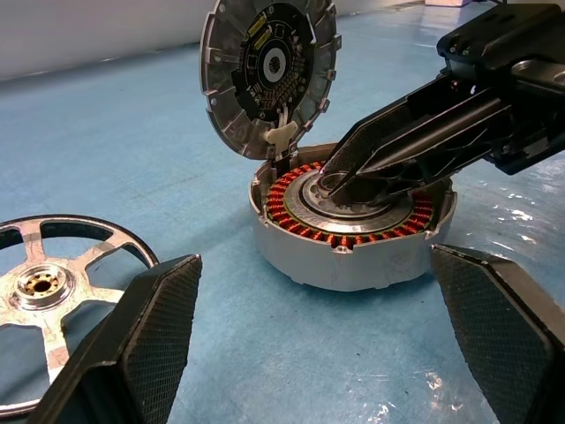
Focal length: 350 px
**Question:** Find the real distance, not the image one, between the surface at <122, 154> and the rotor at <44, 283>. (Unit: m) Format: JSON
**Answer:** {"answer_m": 0.196}

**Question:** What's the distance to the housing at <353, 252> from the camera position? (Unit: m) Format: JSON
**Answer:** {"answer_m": 0.146}

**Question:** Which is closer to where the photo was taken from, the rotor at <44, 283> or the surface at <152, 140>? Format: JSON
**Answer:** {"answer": "rotor at <44, 283>"}

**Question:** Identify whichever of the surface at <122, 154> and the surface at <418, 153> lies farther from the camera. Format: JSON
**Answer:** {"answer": "surface at <122, 154>"}

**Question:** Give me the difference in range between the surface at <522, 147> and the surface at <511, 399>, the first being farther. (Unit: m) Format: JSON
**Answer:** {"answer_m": 0.070}

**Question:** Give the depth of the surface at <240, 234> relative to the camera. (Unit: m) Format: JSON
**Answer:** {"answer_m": 0.208}

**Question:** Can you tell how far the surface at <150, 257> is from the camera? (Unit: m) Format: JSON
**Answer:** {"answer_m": 0.148}

